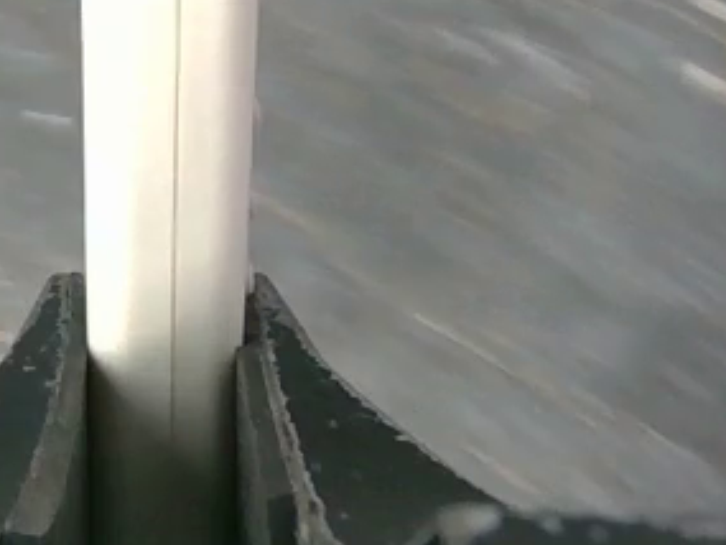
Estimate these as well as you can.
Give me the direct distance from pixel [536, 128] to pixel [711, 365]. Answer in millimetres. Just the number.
86

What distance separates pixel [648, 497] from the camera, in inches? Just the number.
12.6

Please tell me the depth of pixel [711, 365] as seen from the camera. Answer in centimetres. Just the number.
32.5

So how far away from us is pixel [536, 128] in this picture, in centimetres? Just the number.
35.2

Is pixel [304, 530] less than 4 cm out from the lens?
no

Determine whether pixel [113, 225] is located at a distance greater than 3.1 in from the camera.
yes

